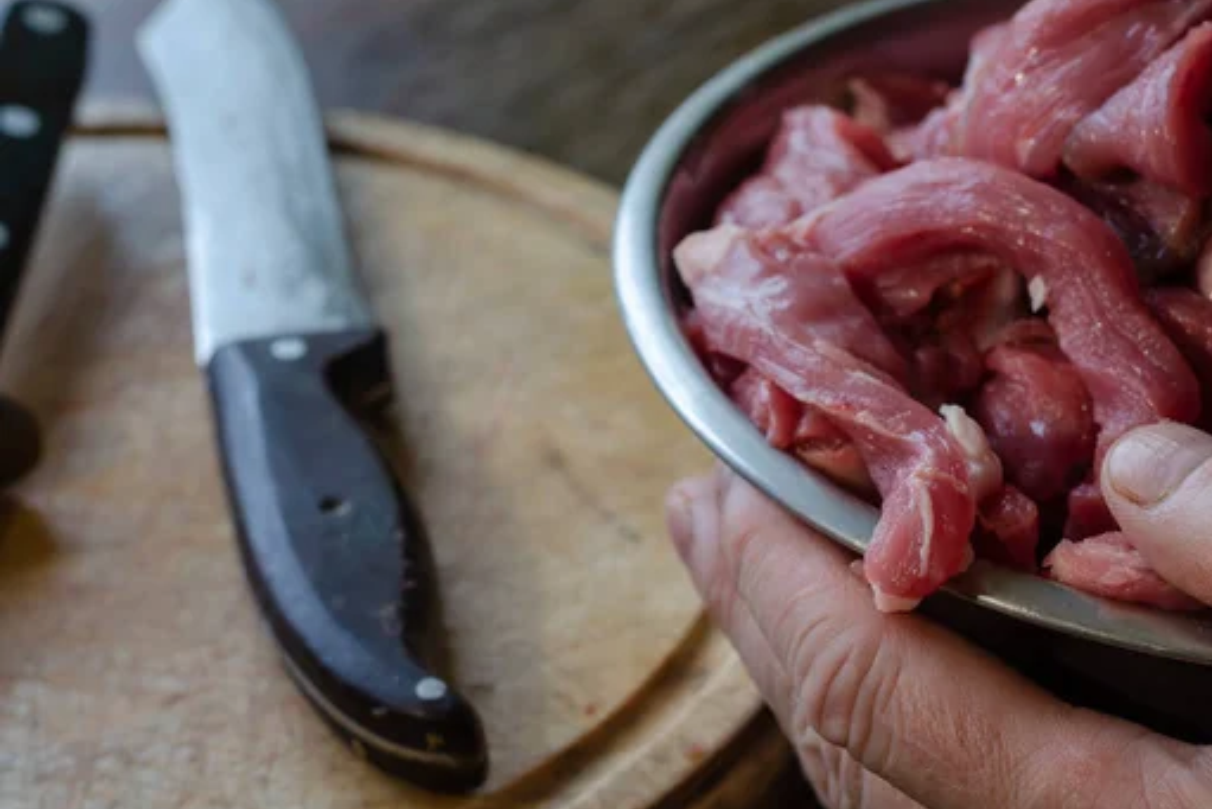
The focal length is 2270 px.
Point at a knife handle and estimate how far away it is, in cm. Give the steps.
Pixel: (340, 551)
Edges: (269, 342), (420, 784)
Size in pixels = sqrt((420 - 269)^2 + (784 - 342)^2) = 467 px
Physical size ≈ 11.5 cm
Distance = focal length * physical size / size in pixels = 2270 * 11.5 / 467 = 55.9 cm
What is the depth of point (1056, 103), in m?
0.493
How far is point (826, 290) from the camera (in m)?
0.486
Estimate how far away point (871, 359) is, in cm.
47.8
